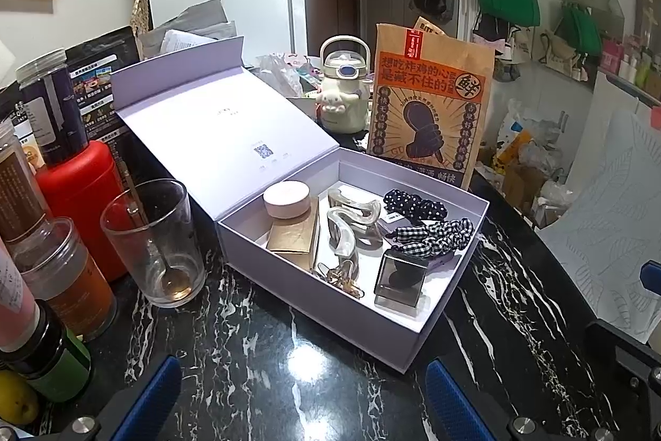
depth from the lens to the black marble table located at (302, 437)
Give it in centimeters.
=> 22 centimeters.
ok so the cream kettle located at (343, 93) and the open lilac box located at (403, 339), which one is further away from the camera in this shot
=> The cream kettle.
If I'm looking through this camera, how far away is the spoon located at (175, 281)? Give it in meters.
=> 0.29 meters.
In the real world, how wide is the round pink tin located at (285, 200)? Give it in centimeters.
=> 5 centimeters.
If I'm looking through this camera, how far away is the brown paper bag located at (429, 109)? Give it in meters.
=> 0.36 meters.
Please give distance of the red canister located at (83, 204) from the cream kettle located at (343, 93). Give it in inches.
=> 18 inches.
